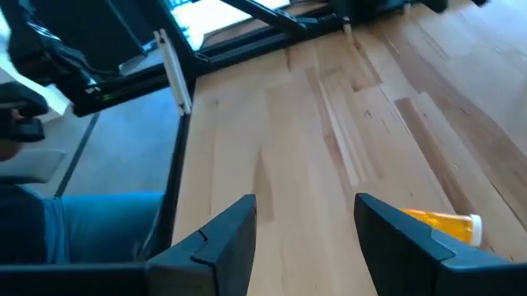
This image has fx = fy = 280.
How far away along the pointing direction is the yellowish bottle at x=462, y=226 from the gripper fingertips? 112mm
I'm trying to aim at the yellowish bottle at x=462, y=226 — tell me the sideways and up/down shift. right by 146mm, down by 88mm
